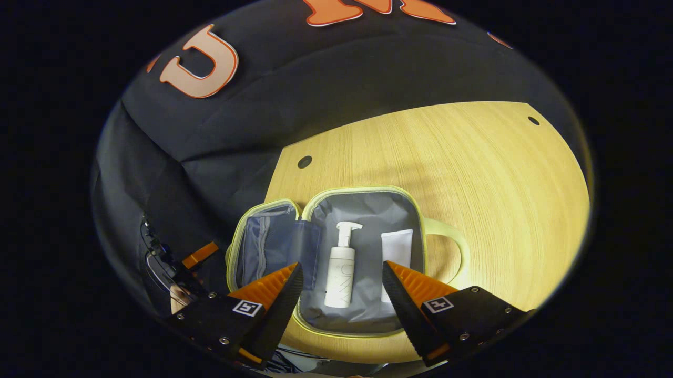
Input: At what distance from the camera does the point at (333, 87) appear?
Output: 36.1 cm
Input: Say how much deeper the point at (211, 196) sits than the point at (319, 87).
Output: 24.2 cm
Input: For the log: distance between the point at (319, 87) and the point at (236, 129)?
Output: 31.8 cm
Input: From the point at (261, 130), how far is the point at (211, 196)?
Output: 41.0 cm
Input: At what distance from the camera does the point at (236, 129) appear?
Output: 46.0 cm
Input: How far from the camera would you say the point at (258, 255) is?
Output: 33.3 cm
